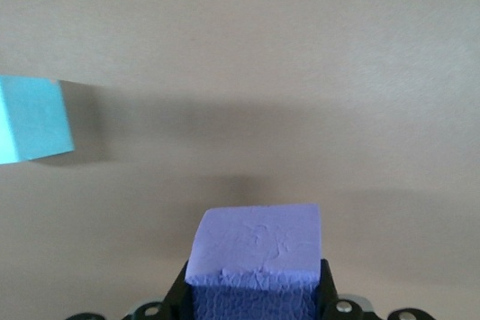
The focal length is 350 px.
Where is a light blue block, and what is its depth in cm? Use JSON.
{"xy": [29, 121], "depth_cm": 25.6}
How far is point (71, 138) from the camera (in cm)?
29.4
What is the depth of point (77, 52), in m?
0.281
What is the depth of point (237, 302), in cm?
12.6
